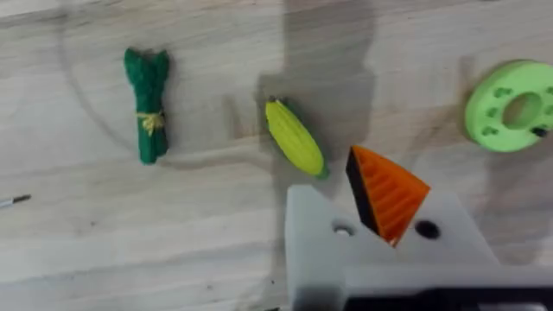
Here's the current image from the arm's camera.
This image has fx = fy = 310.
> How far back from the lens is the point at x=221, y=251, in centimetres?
37 centimetres
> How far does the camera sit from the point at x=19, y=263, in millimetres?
356 millimetres
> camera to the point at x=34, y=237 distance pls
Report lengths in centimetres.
35 centimetres
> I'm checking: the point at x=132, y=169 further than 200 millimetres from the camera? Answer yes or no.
yes
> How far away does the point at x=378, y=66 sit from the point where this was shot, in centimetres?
30 centimetres
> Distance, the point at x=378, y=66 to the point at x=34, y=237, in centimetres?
40 centimetres
